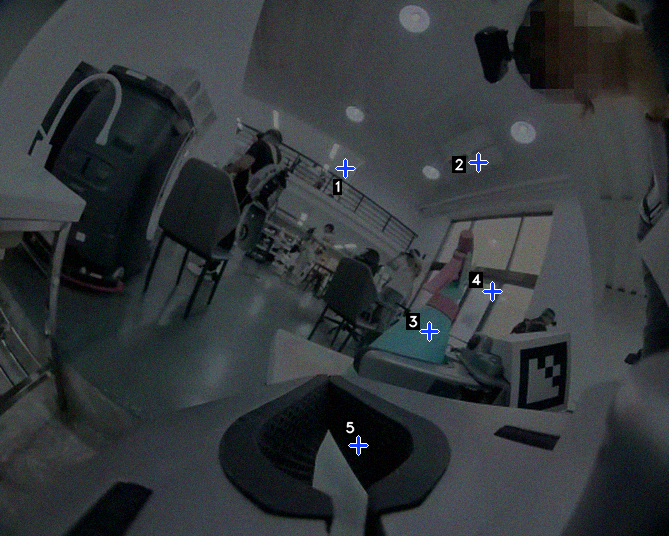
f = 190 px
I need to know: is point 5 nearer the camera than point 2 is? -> yes
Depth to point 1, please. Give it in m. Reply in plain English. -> The camera's distance to point 1 comes out to 5.49 m.
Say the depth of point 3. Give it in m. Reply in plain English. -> The distance between the lens and point 3 is 0.15 m.
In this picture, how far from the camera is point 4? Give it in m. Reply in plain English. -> The distance between the lens and point 4 is 3.63 m.
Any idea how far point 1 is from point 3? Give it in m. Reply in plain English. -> In the real scene, point 1 and point 3 are separated by 6.18 m, point to point.
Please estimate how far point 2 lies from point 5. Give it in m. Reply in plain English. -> The distance of point 2 from point 5 is about 5.65 m.
